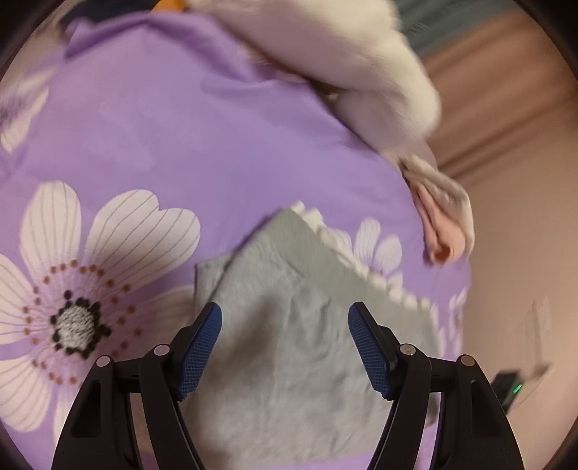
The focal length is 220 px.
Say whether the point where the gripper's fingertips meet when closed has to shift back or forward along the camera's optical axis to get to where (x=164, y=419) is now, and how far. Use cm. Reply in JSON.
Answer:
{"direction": "back", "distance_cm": 8.9}

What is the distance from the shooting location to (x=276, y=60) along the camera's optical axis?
233 millimetres

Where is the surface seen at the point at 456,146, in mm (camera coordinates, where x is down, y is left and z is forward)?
(-611, -1020, 955)

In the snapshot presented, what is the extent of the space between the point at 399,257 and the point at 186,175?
371mm

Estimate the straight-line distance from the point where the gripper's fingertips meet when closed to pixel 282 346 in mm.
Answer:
82

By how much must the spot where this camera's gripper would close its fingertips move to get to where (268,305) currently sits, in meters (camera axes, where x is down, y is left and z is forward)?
(0.018, 0.017, 0.067)

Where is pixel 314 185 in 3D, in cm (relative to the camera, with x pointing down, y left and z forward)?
(-8.3, -3.6, 29.0)

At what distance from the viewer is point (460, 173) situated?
1.087 meters

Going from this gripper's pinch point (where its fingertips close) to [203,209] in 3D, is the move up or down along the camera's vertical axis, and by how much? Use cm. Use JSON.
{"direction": "up", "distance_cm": 7.0}

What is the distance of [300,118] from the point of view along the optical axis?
0.884 feet

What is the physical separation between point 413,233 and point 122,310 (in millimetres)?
484

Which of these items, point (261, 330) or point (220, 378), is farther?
point (261, 330)

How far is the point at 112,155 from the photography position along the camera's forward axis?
0.145 metres

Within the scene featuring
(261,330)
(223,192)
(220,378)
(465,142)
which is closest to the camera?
(220,378)

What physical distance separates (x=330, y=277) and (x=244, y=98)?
251 mm

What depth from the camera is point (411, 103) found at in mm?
208

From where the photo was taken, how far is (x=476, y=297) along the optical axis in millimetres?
871

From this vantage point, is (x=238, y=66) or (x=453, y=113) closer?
(x=238, y=66)

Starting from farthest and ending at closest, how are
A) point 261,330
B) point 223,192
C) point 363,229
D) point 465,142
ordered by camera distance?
1. point 465,142
2. point 363,229
3. point 223,192
4. point 261,330

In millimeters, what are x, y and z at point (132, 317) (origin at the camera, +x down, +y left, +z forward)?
(51, 114, 128)

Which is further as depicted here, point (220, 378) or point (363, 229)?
point (363, 229)

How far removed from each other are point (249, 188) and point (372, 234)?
0.216 m

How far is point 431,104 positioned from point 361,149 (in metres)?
0.143

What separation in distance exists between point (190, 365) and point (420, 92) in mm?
351

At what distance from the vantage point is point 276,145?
0.264 meters

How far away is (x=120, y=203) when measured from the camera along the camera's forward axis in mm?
146

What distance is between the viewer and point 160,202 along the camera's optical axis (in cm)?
17.2
